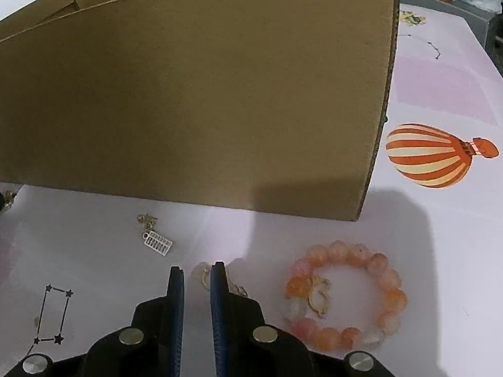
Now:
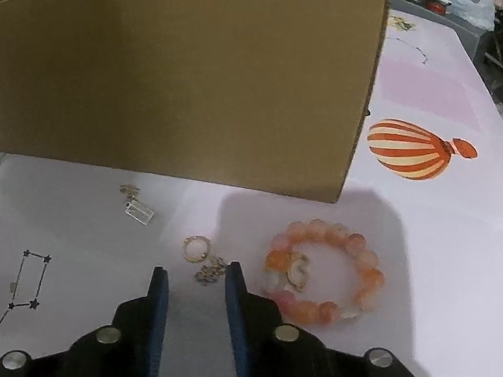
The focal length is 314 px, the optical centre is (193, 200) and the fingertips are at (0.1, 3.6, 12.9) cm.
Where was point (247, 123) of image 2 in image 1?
[260, 148]
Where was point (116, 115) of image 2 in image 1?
[127, 145]
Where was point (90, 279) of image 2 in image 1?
[112, 312]
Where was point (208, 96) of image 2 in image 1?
[217, 122]
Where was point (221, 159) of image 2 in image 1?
[236, 183]
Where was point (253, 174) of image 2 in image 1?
[270, 197]
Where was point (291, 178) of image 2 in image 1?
[308, 199]
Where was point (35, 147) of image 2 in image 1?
[51, 178]
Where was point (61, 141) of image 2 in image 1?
[75, 172]
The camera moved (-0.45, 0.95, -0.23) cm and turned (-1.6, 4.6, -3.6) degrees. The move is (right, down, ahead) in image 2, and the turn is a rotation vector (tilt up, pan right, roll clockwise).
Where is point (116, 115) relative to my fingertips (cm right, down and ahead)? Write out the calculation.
Match in image 1: (127, 145)
Lens distortion: too large to triangulate
Estimated depth ≈ 14.7 cm
Right of the camera ≈ -3.8 cm
Down from the camera ≈ -4.2 cm
From the fingertips = (right, down, depth) − fingertips = (-3.8, -4.2, 14.7) − (0.1, 3.6, 12.9) = (-3.9, -7.8, 1.8) cm
Is that point where the fingertips would close? no
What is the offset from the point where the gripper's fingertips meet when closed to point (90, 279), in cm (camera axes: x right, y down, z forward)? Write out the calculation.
Match in image 1: (112, 312)
Lens distortion: too large to triangulate
Estimated depth ≈ 14.0 cm
Right of the camera ≈ -4.9 cm
Down from the camera ≈ 3.7 cm
From the fingertips = (right, down, depth) − fingertips = (-4.9, 3.7, 14.0) − (0.1, 3.6, 12.9) = (-5.0, 0.1, 1.1) cm
Is that point where the fingertips would close? maybe
